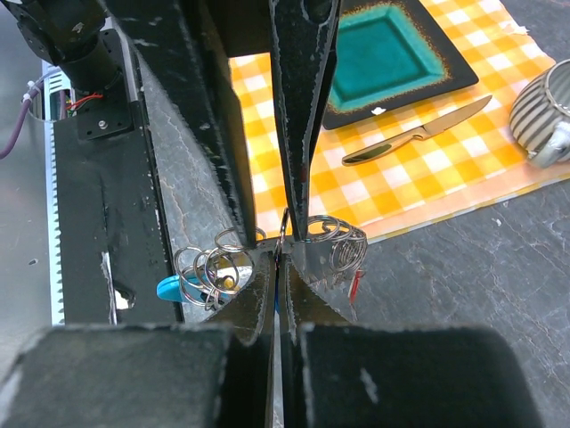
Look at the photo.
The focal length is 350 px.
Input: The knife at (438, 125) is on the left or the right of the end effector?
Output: Right.
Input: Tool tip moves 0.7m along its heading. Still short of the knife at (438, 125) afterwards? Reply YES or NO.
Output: NO.
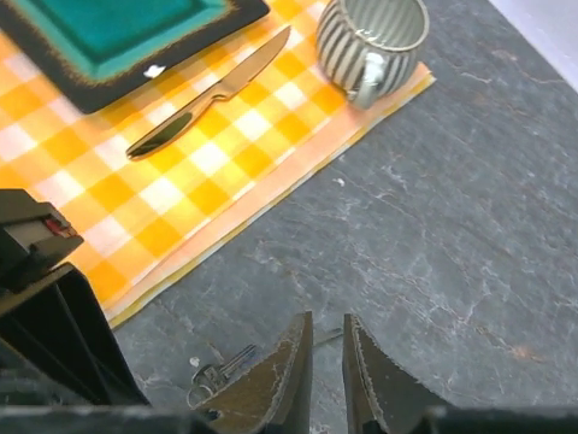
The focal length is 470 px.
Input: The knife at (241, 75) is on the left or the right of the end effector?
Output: Left.
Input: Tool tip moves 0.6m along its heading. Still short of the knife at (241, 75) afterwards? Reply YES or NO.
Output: NO.
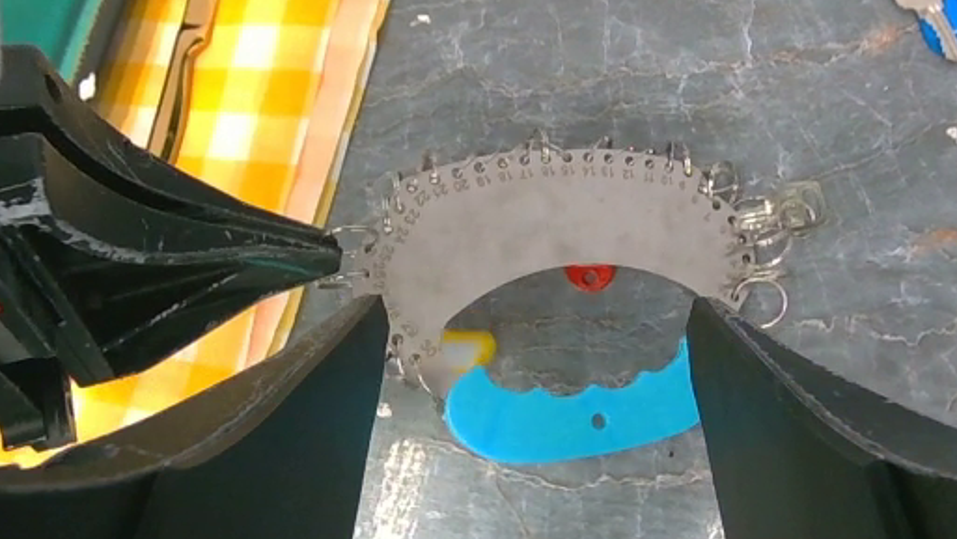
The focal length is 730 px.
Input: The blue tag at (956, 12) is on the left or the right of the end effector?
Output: Right.
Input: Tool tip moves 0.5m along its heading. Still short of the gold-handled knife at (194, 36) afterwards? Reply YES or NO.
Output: NO.
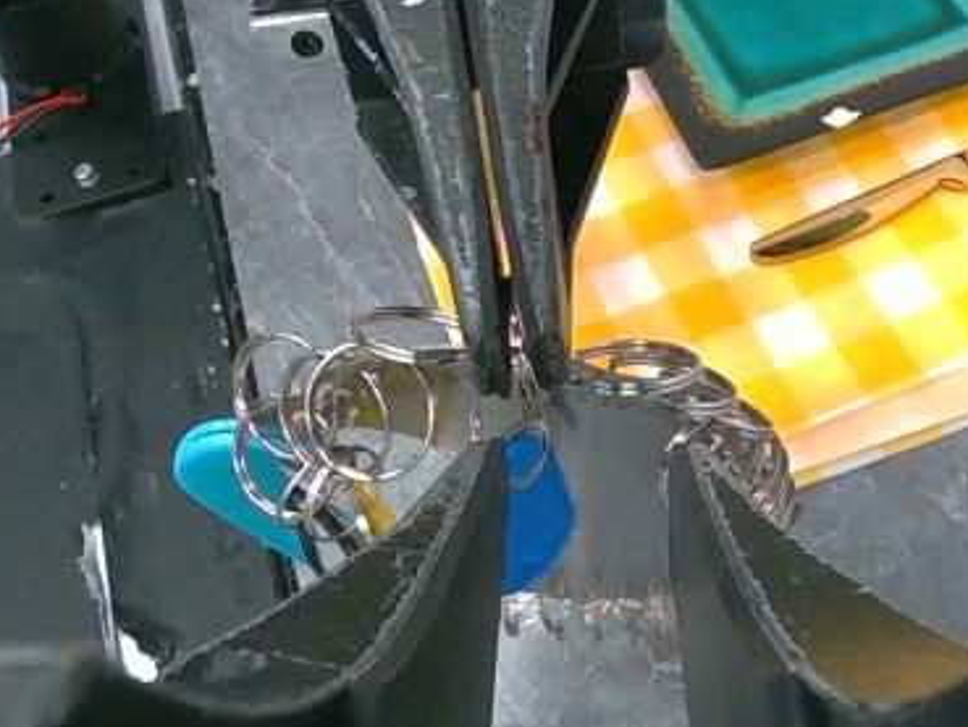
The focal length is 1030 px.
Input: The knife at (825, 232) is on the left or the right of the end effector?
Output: Right.
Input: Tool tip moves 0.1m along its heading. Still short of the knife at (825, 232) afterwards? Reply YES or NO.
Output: YES.
